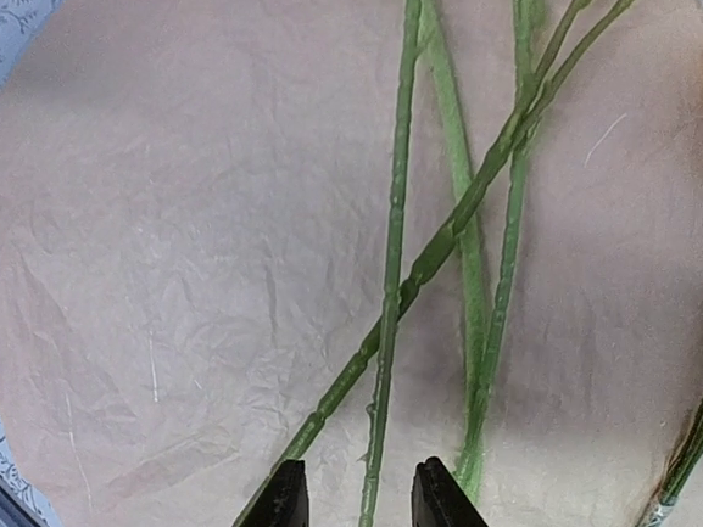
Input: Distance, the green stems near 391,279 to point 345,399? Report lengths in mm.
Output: Approximately 47 mm.
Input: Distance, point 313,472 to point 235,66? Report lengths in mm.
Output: Approximately 170 mm.
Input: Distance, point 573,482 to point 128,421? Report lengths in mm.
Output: Approximately 191 mm.
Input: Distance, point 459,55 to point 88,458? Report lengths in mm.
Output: Approximately 254 mm.
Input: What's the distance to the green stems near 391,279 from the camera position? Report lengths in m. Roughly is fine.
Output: Approximately 0.14 m.
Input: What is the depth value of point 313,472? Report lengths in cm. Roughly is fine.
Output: Looks like 15 cm.
